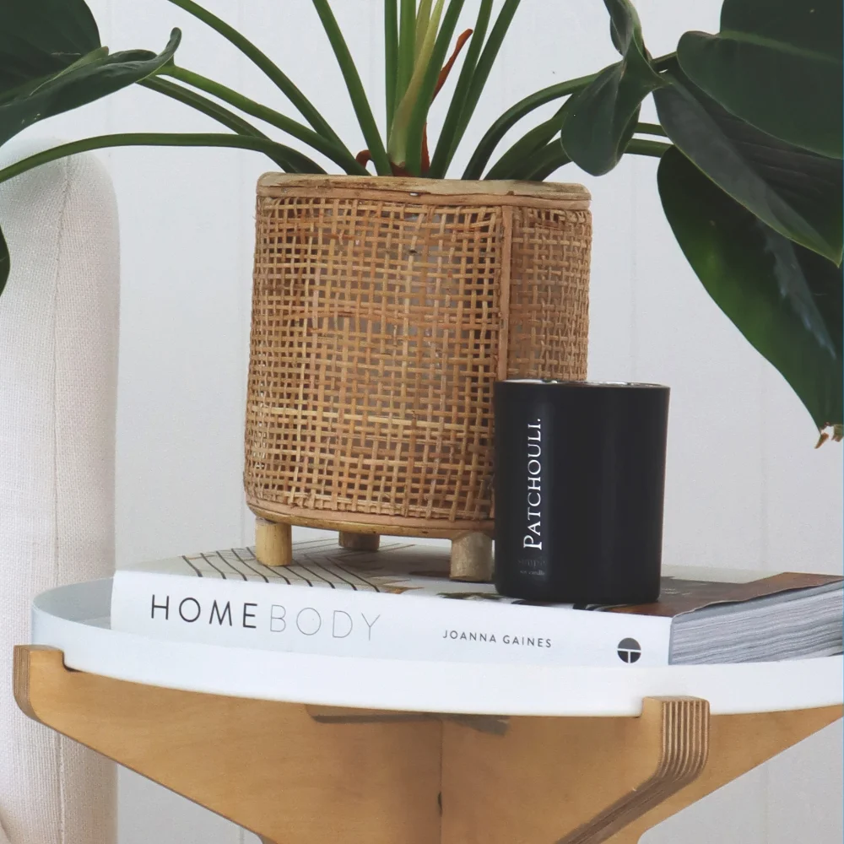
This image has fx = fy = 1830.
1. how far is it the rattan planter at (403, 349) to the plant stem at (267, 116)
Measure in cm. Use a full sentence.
The straight-line distance between the rattan planter at (403, 349) and the plant stem at (267, 116) is 16.3 centimeters.
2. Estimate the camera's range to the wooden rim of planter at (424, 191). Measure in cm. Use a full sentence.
The wooden rim of planter at (424, 191) appears at a camera distance of 96.7 centimeters.
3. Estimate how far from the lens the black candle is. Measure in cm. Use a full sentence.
The range from the camera to the black candle is 89.4 centimeters.
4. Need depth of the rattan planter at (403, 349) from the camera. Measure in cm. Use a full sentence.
From where the picture was taken, the rattan planter at (403, 349) is about 96.9 centimeters away.
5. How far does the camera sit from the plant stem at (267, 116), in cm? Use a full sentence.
In this image, the depth of the plant stem at (267, 116) is roughly 102.5 centimeters.
